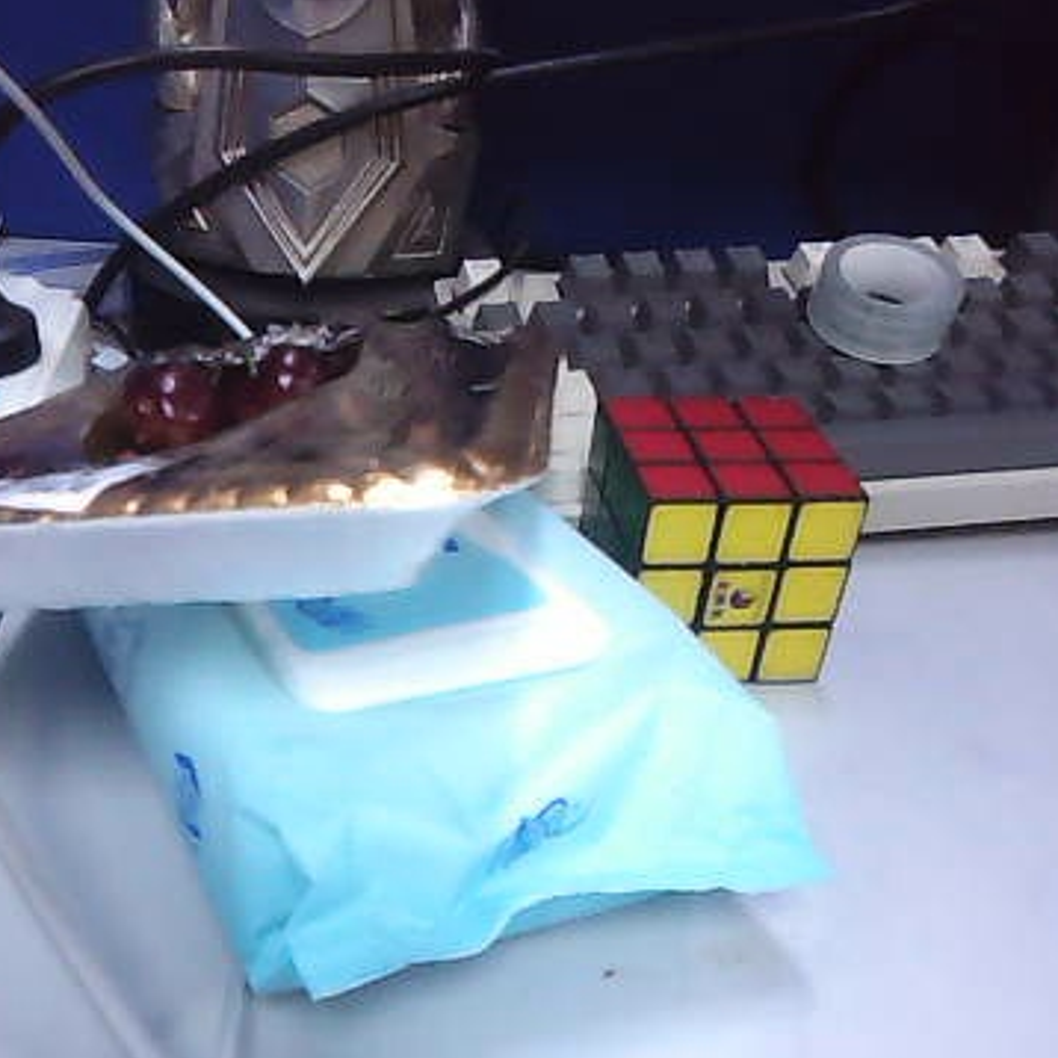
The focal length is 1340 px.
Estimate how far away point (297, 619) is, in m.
0.285
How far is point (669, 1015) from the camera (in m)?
0.265
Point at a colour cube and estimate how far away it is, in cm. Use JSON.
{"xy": [725, 503], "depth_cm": 31.7}
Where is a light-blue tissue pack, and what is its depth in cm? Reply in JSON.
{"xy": [382, 840], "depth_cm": 24.6}
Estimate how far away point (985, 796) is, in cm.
32.0
